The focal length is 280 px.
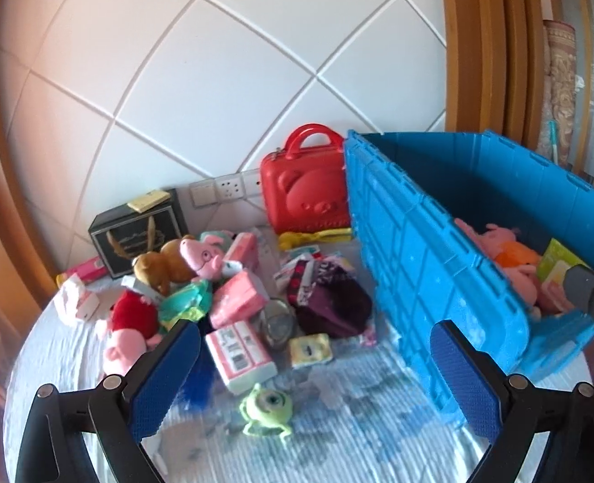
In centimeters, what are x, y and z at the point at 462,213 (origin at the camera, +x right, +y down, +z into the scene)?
(47.0, -8.0, 69.6)

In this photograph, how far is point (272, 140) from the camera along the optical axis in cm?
77.9

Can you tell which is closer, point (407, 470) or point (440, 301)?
point (440, 301)

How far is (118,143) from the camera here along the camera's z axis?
0.668 meters

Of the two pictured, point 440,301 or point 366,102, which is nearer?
point 440,301

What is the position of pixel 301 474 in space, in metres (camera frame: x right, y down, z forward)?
(-0.001, 0.333, 0.299)

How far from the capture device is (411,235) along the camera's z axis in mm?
289

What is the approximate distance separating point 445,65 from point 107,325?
1.217 meters

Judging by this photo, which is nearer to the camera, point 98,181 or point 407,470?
point 407,470

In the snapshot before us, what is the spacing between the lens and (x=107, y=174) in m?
0.704

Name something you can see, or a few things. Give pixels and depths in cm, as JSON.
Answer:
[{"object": "blue crate", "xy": [431, 275], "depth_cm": 25.2}]

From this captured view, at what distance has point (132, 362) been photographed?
1.399 feet

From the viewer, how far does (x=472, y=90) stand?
67.5 cm

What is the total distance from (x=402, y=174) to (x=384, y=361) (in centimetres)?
31.8

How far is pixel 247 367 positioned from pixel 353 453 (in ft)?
0.704

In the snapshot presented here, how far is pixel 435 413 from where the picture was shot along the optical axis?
1.126 ft

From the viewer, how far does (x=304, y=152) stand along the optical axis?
27.43 inches

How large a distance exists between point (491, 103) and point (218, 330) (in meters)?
1.002
